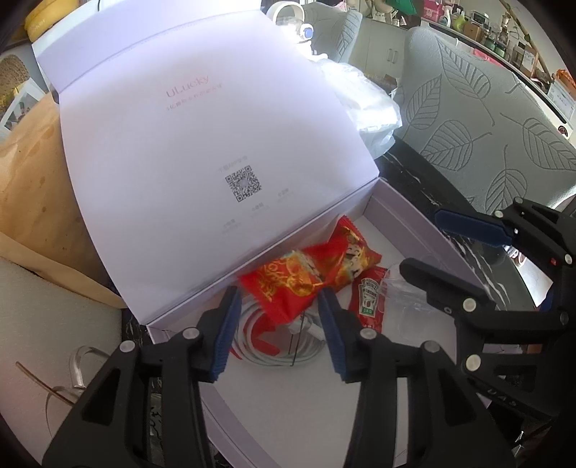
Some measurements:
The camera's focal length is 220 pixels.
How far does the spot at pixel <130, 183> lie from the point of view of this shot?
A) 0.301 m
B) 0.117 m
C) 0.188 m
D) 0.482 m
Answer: B) 0.117 m
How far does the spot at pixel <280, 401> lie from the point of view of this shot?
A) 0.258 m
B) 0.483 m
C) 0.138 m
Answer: C) 0.138 m
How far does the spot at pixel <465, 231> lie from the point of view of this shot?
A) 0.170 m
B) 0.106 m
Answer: B) 0.106 m
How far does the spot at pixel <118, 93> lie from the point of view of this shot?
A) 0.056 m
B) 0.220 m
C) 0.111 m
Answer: C) 0.111 m
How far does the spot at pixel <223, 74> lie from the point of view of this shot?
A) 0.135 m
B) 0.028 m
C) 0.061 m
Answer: A) 0.135 m
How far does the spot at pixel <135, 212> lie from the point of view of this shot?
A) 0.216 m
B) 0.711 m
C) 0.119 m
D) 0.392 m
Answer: C) 0.119 m
